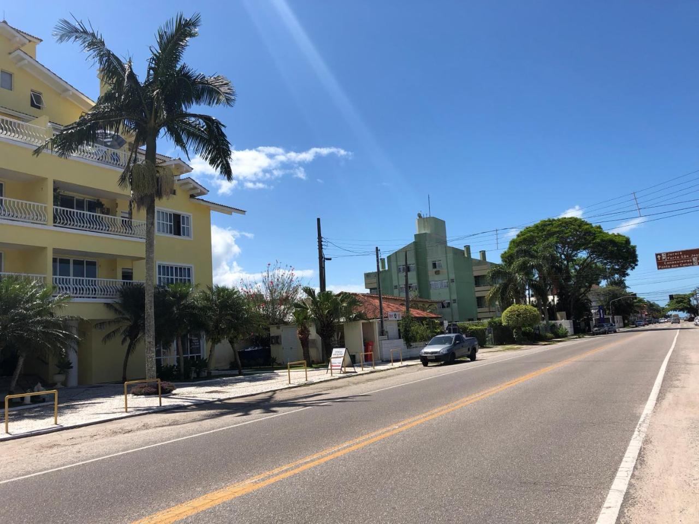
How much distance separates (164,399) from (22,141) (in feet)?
40.1

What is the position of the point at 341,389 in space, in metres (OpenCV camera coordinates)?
(-0.28, 4.17, 16.45)

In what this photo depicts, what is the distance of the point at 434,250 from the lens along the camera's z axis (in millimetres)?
67625

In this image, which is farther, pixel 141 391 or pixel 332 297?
pixel 332 297

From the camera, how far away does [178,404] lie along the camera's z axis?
14.2m

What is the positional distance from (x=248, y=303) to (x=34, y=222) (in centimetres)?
915

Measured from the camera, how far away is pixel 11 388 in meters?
15.9

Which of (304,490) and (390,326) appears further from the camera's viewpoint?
(390,326)

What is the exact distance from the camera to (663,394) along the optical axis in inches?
455

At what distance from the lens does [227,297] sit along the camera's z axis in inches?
885

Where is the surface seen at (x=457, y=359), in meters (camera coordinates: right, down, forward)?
(6.23, 5.61, 28.91)

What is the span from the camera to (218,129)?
18.0 m

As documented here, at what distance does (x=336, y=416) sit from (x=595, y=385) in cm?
723

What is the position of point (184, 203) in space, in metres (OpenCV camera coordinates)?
(-9.11, -3.24, 27.70)

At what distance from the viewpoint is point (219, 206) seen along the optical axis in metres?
29.4

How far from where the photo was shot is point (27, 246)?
65.0 feet

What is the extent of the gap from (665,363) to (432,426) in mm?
14757

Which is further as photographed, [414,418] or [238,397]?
[238,397]

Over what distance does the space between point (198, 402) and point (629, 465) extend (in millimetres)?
11768

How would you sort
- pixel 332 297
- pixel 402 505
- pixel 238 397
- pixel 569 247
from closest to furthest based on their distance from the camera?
1. pixel 402 505
2. pixel 238 397
3. pixel 332 297
4. pixel 569 247

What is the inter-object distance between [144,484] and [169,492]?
24.0 inches

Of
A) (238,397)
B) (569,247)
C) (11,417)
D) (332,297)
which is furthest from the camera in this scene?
(569,247)

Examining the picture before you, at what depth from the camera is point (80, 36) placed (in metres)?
16.6
